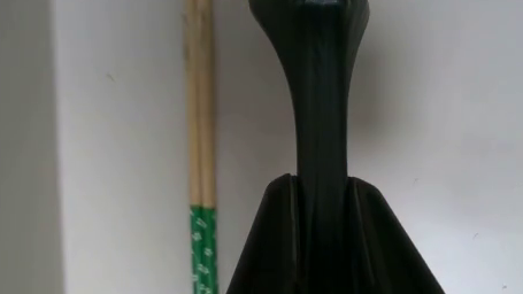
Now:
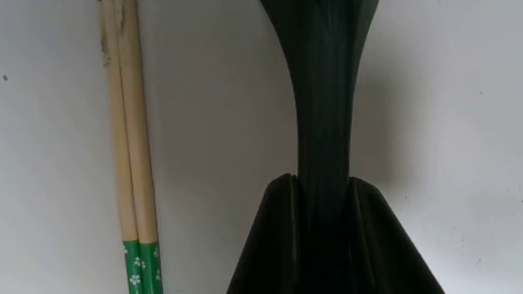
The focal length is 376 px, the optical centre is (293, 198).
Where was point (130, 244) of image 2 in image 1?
[195, 207]
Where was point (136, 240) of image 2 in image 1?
[199, 204]
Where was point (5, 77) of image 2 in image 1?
[111, 76]
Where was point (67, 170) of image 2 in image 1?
[151, 148]
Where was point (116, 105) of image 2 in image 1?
[191, 99]
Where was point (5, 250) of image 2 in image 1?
[99, 209]
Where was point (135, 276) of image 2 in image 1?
[196, 233]
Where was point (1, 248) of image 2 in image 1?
[97, 207]
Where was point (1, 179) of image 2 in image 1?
[102, 153]
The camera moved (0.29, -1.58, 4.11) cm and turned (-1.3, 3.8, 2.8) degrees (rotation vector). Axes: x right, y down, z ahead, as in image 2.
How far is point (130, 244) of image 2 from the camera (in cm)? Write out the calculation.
Match in image 1: (195, 207)
Lens distortion: small
Without the rotation = (195, 207) rotated by (1.3, -3.8, -2.8) degrees = (168, 204)
Shift in y = 204 − 244 = -40 px
Pixels from centre = 204 − 198 = 6 px
Depth = (focal length × move down − pixels from centre × move ahead) ÷ shift = (376 × (-1.58) − 6 × 4.11) ÷ (-40) = (-594.08 − 24.66) ÷ (-40) = -618.74 ÷ (-40) = 15.5 cm
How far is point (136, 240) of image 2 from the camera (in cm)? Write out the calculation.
Match in image 1: (199, 204)
Lens distortion: small
Without the rotation = (199, 204) rotated by (1.3, -3.8, -2.8) degrees = (172, 201)
Shift in y = 201 − 240 = -39 px
Pixels from centre = 201 − 198 = 3 px
Depth = (focal length × move down − pixels from centre × move ahead) ÷ shift = (376 × (-1.58) − 3 × 4.11) ÷ (-39) = (-594.08 − 12.33) ÷ (-39) = -606.41 ÷ (-39) = 15.5 cm
